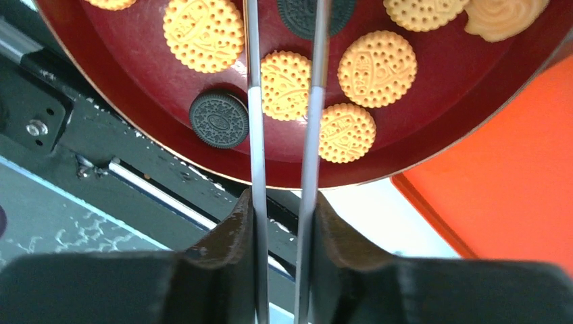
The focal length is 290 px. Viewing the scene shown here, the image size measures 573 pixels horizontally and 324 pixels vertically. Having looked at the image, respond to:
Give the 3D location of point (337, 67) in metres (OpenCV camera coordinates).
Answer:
(0.032, -0.063, 0.194)

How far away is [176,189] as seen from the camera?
0.28 metres

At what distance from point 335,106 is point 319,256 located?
0.13 meters

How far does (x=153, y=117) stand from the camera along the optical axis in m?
0.22

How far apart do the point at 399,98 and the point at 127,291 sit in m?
0.21

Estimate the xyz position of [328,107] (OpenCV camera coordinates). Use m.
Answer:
(0.028, -0.039, 0.207)

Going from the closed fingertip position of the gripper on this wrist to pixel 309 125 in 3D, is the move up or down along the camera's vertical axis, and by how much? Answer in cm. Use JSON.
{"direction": "up", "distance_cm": 3.2}

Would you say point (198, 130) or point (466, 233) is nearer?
point (198, 130)

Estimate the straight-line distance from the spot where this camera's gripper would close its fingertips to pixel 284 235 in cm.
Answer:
16.4

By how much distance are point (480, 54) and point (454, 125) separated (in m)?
0.05

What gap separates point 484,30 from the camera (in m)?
0.17

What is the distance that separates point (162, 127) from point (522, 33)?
24.6cm

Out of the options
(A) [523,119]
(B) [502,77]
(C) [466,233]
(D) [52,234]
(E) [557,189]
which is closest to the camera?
(B) [502,77]

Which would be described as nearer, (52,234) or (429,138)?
(429,138)

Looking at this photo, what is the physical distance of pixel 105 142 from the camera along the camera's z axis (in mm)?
253

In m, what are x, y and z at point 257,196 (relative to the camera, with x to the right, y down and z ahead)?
(-0.013, 0.014, 0.124)

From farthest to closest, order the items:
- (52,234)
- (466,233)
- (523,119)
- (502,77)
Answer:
(52,234) > (466,233) > (523,119) > (502,77)

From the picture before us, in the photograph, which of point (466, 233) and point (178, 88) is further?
point (466, 233)

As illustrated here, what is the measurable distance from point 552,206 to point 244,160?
0.873 feet

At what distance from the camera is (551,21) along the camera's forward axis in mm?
159

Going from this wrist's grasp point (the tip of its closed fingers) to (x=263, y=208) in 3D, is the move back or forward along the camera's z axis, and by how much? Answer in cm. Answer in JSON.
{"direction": "back", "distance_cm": 3.4}

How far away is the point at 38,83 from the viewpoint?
0.722 ft

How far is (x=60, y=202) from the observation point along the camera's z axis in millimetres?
301

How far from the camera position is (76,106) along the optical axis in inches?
9.25

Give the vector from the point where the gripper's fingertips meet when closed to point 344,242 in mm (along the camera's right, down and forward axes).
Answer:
(17, 6, -67)

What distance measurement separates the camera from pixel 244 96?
0.21m

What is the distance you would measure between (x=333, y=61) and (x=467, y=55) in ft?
0.28
